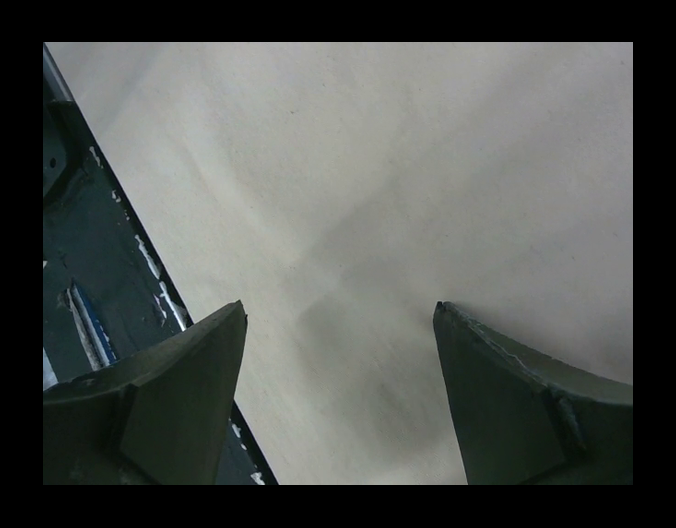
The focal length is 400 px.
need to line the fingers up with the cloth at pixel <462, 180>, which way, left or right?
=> Right
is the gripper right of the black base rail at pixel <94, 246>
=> Yes
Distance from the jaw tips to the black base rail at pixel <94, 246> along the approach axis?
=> About 3.1 in
